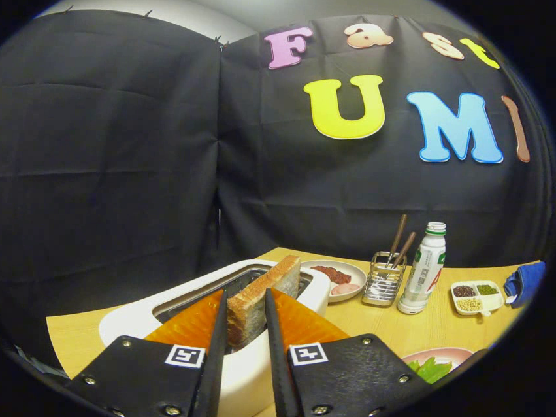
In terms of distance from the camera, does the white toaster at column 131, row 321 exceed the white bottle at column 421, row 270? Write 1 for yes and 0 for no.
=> 0
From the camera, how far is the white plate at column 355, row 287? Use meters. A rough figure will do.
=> roughly 0.45 meters
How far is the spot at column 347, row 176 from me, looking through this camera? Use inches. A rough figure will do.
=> roughly 29 inches
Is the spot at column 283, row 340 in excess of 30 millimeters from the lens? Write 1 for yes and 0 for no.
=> 1
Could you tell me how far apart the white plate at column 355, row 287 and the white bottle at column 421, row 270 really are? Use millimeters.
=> roughly 183 millimeters
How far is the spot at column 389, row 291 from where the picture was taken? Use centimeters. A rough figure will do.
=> roughly 38 centimeters
